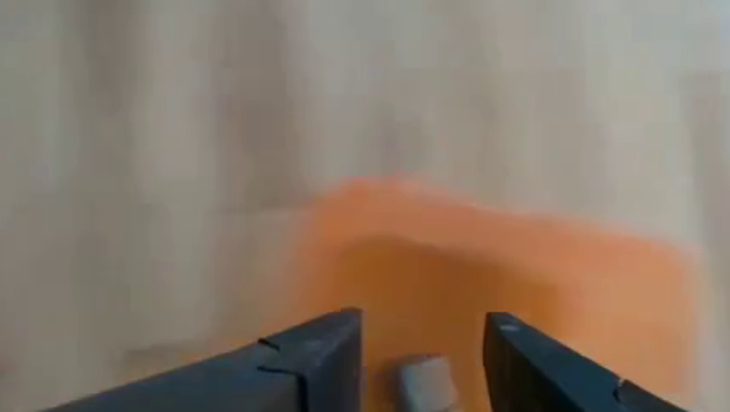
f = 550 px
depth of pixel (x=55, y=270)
Roughly 21.6 centimeters from the viewpoint.
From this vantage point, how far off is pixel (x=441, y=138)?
Roughly 23.9 centimeters.
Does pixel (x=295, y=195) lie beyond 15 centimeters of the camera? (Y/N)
Y
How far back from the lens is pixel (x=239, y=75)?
Pixel (x=239, y=75) sits about 23.3 centimeters away.
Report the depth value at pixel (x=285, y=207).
22.8 centimeters or so.
